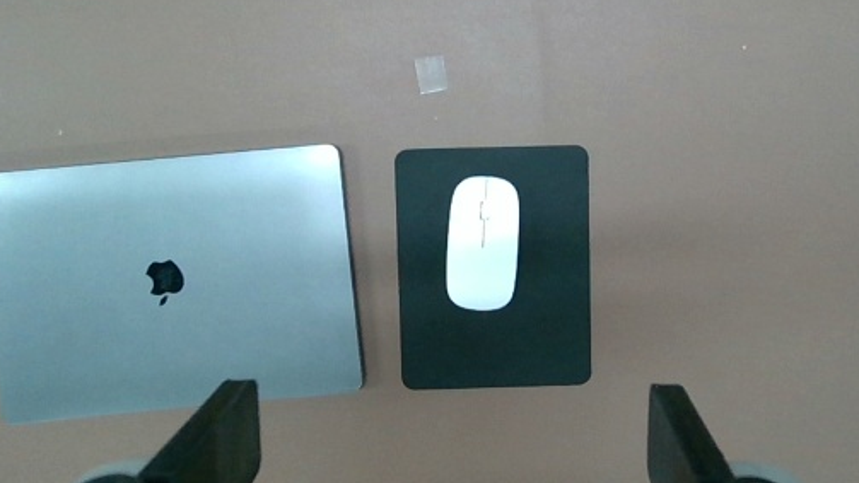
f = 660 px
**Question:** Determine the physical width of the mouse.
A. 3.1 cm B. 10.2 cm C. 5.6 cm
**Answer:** C

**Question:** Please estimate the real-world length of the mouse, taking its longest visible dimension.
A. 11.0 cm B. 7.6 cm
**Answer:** A

